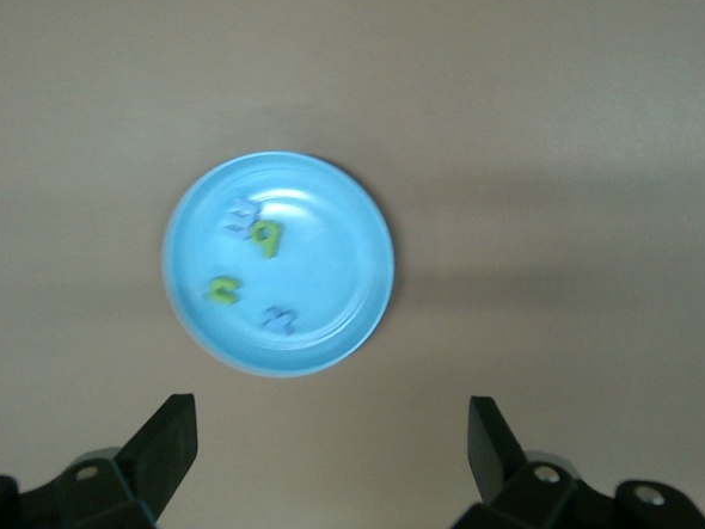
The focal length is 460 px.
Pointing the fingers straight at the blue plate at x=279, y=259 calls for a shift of 65 millimeters to the left and 28 millimeters up.
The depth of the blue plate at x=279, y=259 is 424 millimeters.
